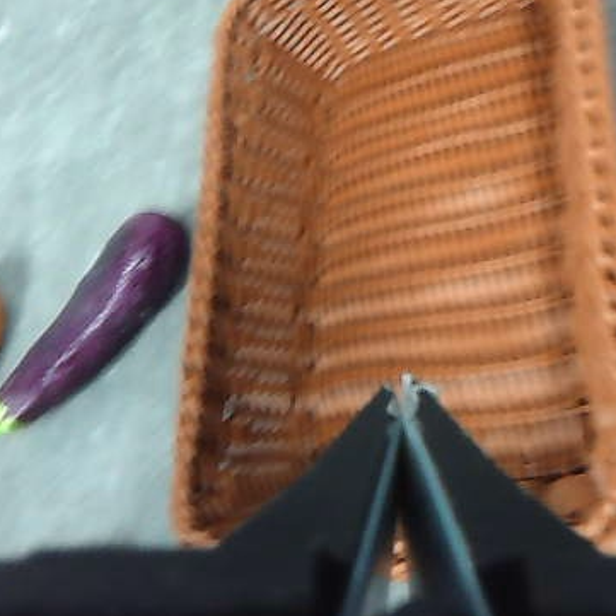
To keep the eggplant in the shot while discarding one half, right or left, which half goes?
Right
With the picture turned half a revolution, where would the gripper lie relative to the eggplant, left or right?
Left
